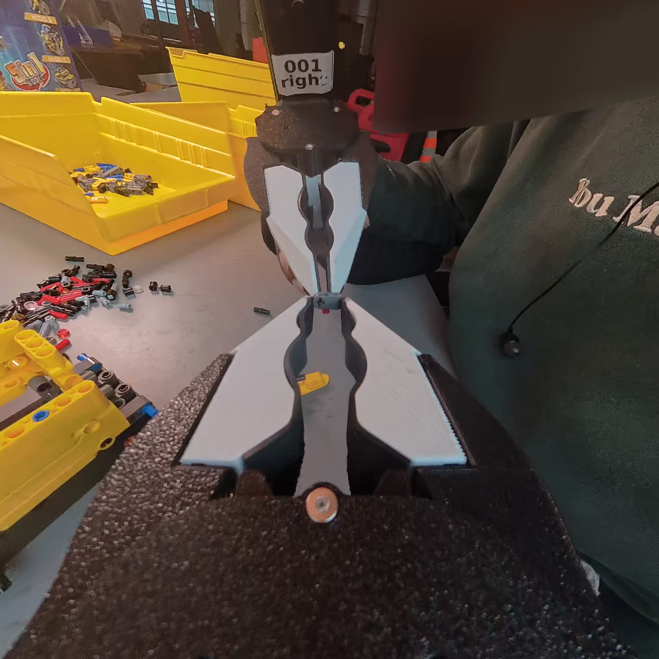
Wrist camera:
the point at column 303, row 52 depth from viewpoint: 17.1cm
the point at column 362, row 6 vs the point at column 268, row 10 farther: the point at column 362, row 6
distance from camera to the point at column 200, row 430: 7.0cm
the point at column 577, row 389 observed depth: 16.8cm
nearer the camera, the point at column 593, row 444 or the point at column 431, row 351: the point at column 593, row 444
estimated 3D distance, the point at column 362, row 6 to the point at column 200, row 430: 589.1cm
the point at column 303, row 52–the point at column 431, row 351 distance: 24.8cm
the point at column 593, row 444 ↔ the point at column 268, row 10 distance: 29.8cm
